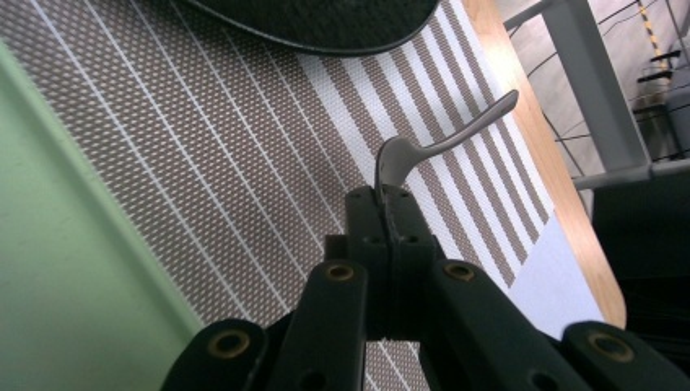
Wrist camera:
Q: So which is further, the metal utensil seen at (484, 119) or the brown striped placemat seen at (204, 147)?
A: metal utensil
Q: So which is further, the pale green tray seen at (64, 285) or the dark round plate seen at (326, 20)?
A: dark round plate
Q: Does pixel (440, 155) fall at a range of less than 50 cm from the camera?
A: Yes
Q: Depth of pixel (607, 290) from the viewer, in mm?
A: 309
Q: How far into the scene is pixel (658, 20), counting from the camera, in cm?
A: 215.2
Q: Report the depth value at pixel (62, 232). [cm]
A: 9.3
